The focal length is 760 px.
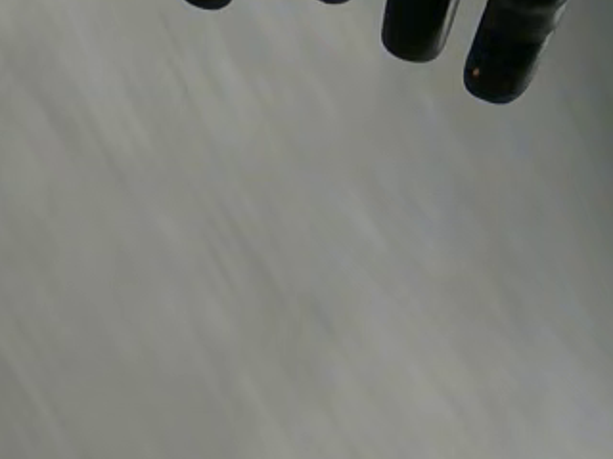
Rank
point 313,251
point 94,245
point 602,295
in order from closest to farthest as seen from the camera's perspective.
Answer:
point 94,245, point 313,251, point 602,295

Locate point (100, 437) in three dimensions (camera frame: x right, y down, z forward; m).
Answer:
(-0.202, 0.205, 0.715)

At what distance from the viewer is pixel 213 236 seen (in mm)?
769

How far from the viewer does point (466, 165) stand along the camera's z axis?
0.996 meters

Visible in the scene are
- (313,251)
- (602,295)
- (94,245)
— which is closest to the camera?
(94,245)

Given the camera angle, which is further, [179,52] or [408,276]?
[408,276]

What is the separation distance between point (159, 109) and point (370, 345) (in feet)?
1.346

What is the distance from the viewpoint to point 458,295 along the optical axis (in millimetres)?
1034

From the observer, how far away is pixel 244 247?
796mm

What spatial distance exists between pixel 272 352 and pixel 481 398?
0.396m

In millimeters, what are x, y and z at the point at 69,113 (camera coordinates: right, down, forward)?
(-209, -103, 652)

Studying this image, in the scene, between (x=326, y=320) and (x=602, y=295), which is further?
(x=602, y=295)

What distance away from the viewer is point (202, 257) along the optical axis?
766 millimetres

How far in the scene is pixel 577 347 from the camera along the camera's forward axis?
4.141 feet

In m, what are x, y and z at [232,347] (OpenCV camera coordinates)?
(-0.081, 0.127, 0.811)

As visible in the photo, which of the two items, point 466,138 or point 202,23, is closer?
point 202,23

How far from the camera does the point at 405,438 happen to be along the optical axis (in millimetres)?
1025

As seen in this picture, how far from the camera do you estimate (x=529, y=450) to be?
1214mm

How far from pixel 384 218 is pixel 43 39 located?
1.490 ft

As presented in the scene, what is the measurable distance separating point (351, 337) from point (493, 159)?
30.6 cm

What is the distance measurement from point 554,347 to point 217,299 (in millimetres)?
639

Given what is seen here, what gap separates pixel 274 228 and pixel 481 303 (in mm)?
380

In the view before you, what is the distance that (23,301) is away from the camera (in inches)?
25.27
